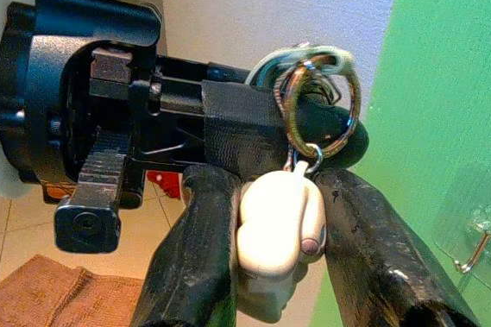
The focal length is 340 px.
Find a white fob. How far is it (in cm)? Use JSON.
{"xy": [281, 230], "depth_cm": 7.7}
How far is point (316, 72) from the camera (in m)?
0.097
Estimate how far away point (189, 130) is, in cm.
10.7
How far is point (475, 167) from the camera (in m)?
0.166
